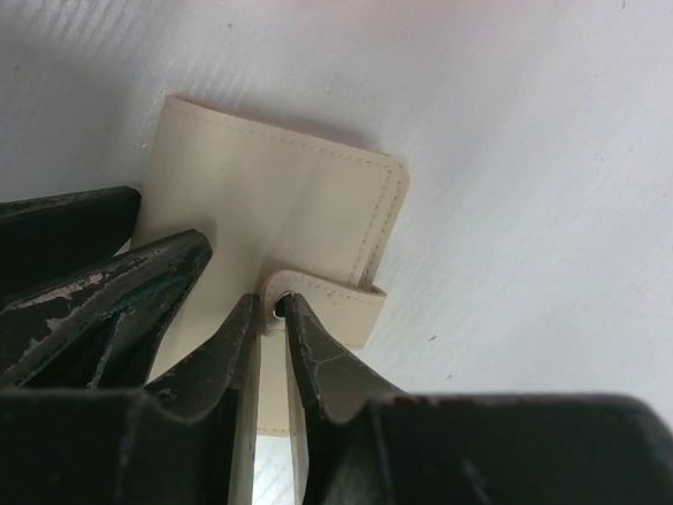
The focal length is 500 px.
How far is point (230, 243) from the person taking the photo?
0.476 ft

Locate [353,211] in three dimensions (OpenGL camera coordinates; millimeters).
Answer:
(5, 13, -155)

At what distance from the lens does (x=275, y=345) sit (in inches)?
6.23

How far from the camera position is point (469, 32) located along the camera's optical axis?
0.508 ft

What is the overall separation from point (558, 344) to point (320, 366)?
0.151 m

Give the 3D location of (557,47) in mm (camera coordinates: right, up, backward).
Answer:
(69, 64, -164)

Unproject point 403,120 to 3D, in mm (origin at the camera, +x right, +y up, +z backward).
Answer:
(20, 42, -159)

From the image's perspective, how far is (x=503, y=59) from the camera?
161 millimetres

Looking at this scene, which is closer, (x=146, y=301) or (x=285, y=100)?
(x=146, y=301)

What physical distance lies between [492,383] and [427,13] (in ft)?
0.464

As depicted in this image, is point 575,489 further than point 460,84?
No

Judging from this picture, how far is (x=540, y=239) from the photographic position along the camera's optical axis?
18.9cm

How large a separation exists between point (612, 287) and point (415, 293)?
81 mm

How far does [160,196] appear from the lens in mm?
138

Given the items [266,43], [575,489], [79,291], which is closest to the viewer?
[575,489]

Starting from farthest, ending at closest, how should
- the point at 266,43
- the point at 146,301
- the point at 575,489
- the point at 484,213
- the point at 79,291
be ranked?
the point at 484,213
the point at 266,43
the point at 146,301
the point at 79,291
the point at 575,489

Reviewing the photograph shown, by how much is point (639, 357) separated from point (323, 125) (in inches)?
6.64

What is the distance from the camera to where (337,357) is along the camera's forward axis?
95 mm

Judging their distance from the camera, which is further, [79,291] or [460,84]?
[460,84]

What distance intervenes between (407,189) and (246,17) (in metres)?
0.071

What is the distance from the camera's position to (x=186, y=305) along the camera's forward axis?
151 mm

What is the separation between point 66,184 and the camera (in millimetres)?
139
